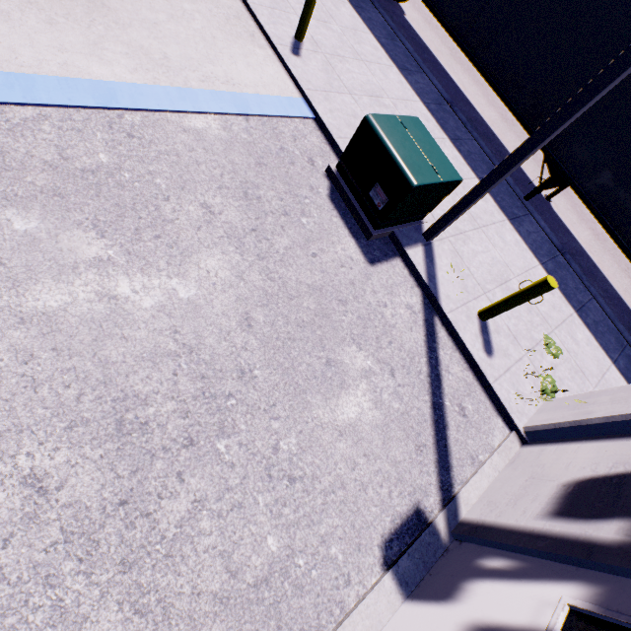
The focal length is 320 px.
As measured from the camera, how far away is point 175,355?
326cm

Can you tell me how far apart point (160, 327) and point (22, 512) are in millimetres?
1738

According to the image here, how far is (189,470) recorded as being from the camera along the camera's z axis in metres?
2.90

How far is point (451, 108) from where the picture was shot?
8711mm

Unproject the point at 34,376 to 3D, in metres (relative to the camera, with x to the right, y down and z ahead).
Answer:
(-2.42, 0.52, 2.72)

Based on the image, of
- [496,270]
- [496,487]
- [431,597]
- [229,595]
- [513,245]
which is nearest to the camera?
[229,595]

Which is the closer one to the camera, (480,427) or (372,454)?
(372,454)

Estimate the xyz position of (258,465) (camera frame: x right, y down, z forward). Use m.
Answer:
(-0.57, 1.50, 3.15)

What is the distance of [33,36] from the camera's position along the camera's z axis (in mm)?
4102

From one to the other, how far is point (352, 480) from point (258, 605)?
1.36m

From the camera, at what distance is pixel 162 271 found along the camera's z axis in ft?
11.7

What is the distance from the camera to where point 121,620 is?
7.68ft

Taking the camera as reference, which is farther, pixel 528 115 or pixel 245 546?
pixel 528 115

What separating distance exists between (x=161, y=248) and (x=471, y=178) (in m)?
7.10

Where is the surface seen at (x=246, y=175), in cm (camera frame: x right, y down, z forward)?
(-102, -210, 472)

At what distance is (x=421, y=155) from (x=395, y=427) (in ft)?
13.0

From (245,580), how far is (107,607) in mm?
1026

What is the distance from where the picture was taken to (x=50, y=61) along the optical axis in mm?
4059

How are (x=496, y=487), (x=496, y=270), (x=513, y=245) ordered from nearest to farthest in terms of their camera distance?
(x=496, y=487), (x=496, y=270), (x=513, y=245)

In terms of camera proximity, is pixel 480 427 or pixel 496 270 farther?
pixel 496 270

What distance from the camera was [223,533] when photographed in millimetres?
2809

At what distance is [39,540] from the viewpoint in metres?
2.34

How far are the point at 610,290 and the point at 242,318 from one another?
34.1 feet
